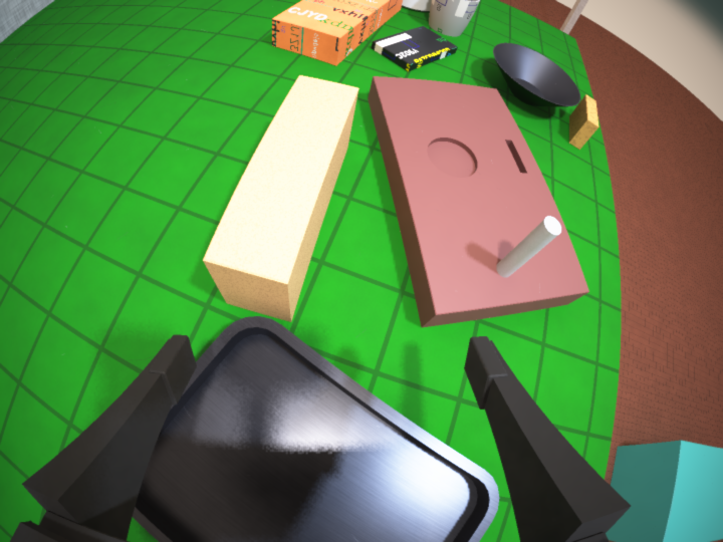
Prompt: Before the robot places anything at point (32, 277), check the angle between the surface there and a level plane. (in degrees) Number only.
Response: 0

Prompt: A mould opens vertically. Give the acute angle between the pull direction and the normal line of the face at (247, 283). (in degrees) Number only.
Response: 90

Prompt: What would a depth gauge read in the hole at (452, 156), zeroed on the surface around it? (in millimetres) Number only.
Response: 4

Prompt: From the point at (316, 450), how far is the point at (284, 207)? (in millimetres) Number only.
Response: 126

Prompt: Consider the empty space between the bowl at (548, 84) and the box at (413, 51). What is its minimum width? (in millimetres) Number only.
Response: 46

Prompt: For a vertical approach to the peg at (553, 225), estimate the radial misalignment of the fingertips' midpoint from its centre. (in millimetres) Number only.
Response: 129

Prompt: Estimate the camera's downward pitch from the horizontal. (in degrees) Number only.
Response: 64

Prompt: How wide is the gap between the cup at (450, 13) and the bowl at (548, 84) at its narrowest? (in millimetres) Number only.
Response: 61

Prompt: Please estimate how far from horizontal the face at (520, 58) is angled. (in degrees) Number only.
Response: 45

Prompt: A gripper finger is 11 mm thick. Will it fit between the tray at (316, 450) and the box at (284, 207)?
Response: no

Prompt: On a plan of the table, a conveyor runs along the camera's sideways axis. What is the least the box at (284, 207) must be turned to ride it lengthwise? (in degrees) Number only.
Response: 78

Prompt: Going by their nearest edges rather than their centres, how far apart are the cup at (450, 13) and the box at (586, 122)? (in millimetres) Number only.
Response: 166

